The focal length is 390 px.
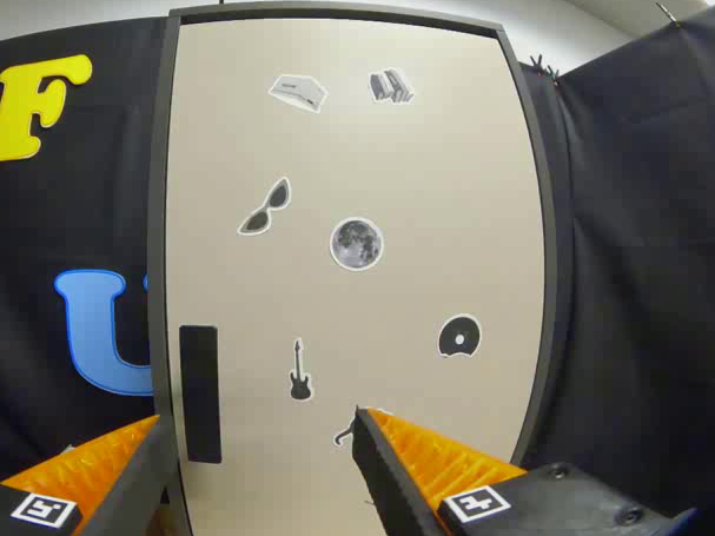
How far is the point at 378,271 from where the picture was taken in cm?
30.9

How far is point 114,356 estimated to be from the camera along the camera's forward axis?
643 millimetres

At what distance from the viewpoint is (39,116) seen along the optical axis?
581mm

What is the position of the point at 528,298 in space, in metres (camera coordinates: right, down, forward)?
(0.159, 0.033, 0.332)

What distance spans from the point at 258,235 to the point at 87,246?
56.2cm

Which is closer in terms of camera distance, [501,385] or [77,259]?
[501,385]

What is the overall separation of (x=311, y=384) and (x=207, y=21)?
403mm

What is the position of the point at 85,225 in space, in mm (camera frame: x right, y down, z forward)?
(-535, -95, 625)

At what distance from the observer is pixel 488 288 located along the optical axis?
32.6 cm

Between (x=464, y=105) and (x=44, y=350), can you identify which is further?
(x=44, y=350)

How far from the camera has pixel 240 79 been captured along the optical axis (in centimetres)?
29.1

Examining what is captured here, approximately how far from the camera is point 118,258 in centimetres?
64.8

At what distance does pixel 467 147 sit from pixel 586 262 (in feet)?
2.882

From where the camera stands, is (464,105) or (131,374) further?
(131,374)

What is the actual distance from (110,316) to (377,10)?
29.26 inches

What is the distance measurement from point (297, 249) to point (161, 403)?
7.29 inches

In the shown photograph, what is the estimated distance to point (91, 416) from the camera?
0.619 metres

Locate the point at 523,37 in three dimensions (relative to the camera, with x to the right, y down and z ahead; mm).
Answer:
(738, -1004, 1166)

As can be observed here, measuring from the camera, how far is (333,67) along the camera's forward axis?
12.11 inches

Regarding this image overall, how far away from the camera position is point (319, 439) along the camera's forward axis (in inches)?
11.85

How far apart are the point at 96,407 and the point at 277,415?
0.607 metres
